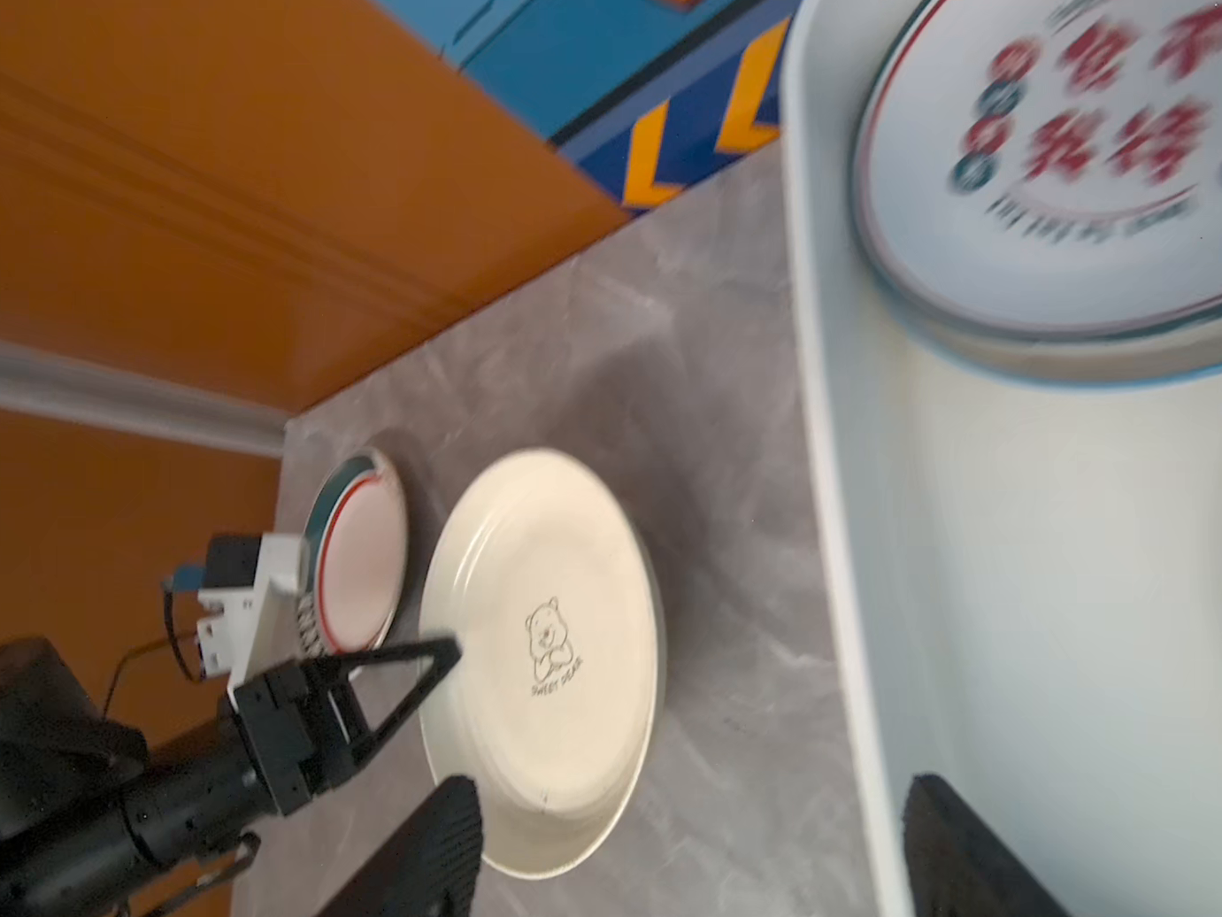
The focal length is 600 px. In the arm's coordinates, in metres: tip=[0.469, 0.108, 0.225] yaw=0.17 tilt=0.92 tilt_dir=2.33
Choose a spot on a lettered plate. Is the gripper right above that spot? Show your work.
Lettered plate: at (1172, 152)
Where the gripper would land: (961, 698)
Gap right in the image ≈ 0.100 m
Gap up in the image ≈ 0.186 m
Image right, in the arm's axes = (cos(yaw), sin(yaw)) = (cos(0.17), sin(0.17)) = (0.986, 0.169)
Image up, in the arm's axes = (-sin(yaw), cos(yaw)) = (-0.169, 0.986)
Move = gap right * image right + gap up * image up = 0.100 * (0.986, 0.169) + 0.186 * (-0.169, 0.986) = (0.067, 0.200) m
Goal = tip + move = (0.469, 0.108) + (0.067, 0.200) = (0.536, 0.308) m
Length of the move = sqrt(0.067^2 + 0.200^2) = 0.211 m
Lined up (within 0.02 m)? 0.211 >= 0.02, so no
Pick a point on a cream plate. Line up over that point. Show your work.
Cream plate: at (541, 587)
Where the gripper would land: (961, 698)
Gap right in the image ≈ -0.207 m
Gap up in the image ≈ 0.051 m
Image right, in the arm's axes = (cos(yaw), sin(yaw)) = (cos(0.17), sin(0.17)) = (0.986, 0.169)
Image up, in the arm's axes = (-sin(yaw), cos(yaw)) = (-0.169, 0.986)
Move = gap right * image right + gap up * image up = -0.207 * (0.986, 0.169) + 0.051 * (-0.169, 0.986) = (-0.213, 0.015) m
Goal = tip + move = (0.469, 0.108) + (-0.213, 0.015) = (0.256, 0.123) m
Length of the move = sqrt((-0.213)^2 + 0.015^2) = 0.214 m
Already lined up (within 0.02 m)? 0.214 >= 0.02, so no
